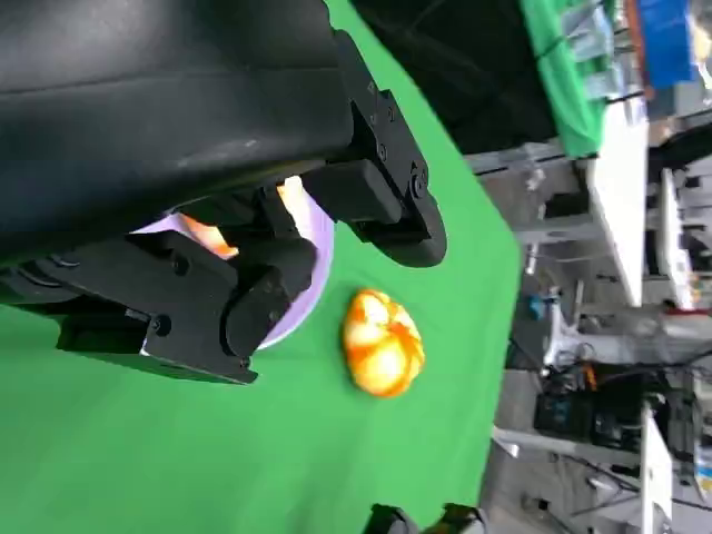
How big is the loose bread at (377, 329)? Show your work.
Real span: about 10.6 cm
Edge pixels: (367, 289), (395, 395)
Span in the image = sqrt((395 - 367)^2 + (395 - 289)^2) = 110 px
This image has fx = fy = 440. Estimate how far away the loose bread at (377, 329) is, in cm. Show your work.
Distance = focal length * real span / span in the image = 440 * 10.6 / 110 = 42.4 cm
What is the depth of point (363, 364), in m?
0.408
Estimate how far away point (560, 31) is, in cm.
76.1
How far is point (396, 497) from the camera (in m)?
0.469
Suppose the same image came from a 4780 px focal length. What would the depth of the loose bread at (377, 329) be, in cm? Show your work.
Distance = focal length * real span / span in the image = 4780 * 10.6 / 110 = 460.6 cm
